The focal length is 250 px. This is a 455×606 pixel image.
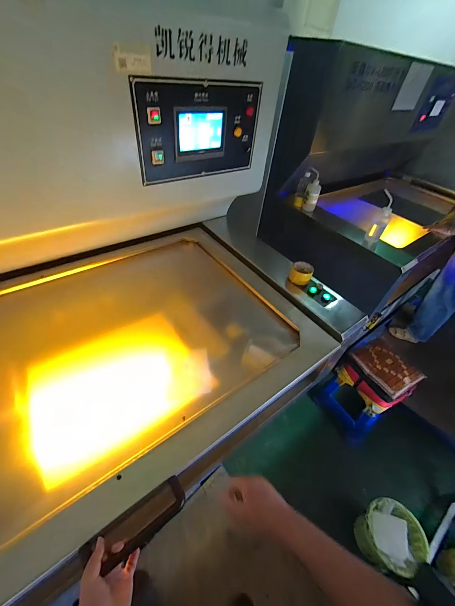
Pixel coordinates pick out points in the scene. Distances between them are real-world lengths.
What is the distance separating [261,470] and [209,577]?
60.3 cm

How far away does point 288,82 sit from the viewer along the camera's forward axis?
122.3 centimetres

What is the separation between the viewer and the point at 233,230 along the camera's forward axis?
174.8cm

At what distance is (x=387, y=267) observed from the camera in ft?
4.000

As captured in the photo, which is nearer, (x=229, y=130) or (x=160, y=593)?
(x=229, y=130)

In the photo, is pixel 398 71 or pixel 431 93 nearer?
pixel 398 71

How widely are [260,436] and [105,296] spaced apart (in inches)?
48.01

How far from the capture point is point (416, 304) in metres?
2.004

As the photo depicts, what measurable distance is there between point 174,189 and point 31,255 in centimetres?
55.3

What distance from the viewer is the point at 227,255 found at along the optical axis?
1105 mm

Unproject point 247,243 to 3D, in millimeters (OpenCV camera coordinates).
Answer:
(134, -403, 1726)

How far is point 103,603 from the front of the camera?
0.397 m

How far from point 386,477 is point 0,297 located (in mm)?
2014

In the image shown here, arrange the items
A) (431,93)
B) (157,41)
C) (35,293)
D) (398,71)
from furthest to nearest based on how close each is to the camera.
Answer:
(431,93) > (398,71) > (35,293) > (157,41)

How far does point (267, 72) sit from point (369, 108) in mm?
1225

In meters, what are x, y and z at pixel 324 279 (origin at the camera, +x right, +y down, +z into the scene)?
(0.596, -0.144, 1.563)

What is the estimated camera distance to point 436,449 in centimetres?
146.1

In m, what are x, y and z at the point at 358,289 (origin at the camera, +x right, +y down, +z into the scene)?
(0.722, -0.076, 1.398)

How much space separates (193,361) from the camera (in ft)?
3.039

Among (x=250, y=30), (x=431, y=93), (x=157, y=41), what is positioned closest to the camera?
(x=157, y=41)

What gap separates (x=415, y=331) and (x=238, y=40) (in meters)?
2.051

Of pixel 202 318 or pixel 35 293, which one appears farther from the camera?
pixel 202 318

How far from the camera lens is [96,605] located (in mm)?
393
